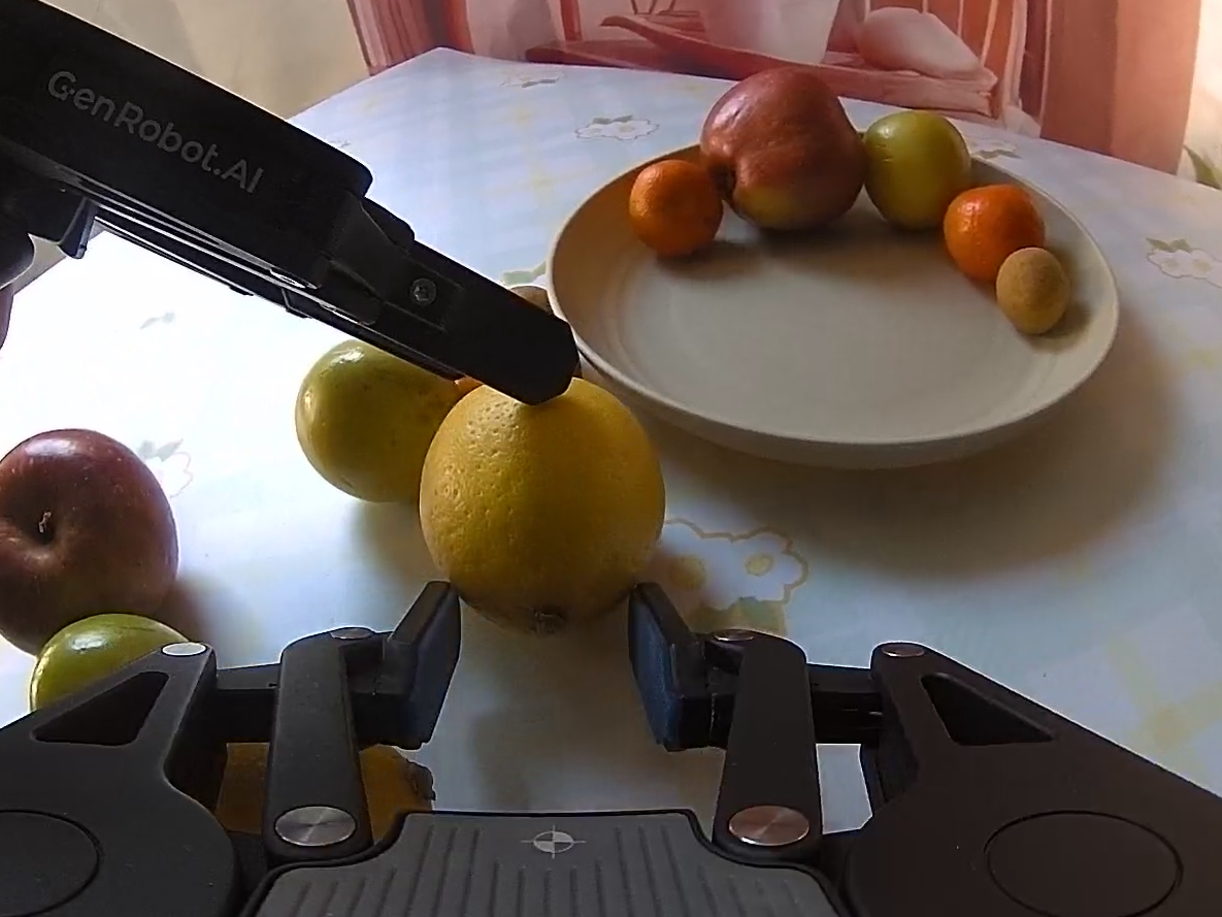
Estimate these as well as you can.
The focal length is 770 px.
If this image were projected onto a see-through screen, is the green fruit @ (x=920, y=166) on the left or right for viewers on the projector's side? Return JSON.
=> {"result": "right"}
Along the camera's left-right direction, which way would the red apple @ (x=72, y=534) have to move to get farther from the lemon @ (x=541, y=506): right or left? Return JSON.
=> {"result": "left"}
Is this statement false or true: the lemon is not to the right of the red apple? Return JSON.
=> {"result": "false"}
If you set aside whichever of the green fruit @ (x=920, y=166) and the red apple is farther from the camera, is the green fruit @ (x=920, y=166) what remains? Return JSON.
=> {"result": "no"}
